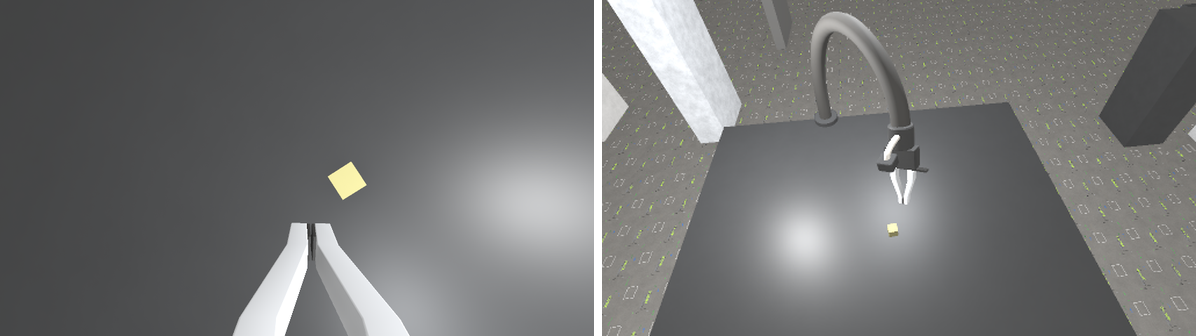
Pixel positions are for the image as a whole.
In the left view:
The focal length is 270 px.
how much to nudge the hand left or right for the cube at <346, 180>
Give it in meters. About 0.04 meters to the right, I think.
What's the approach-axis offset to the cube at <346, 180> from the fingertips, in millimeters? That'd be 91 millimeters.
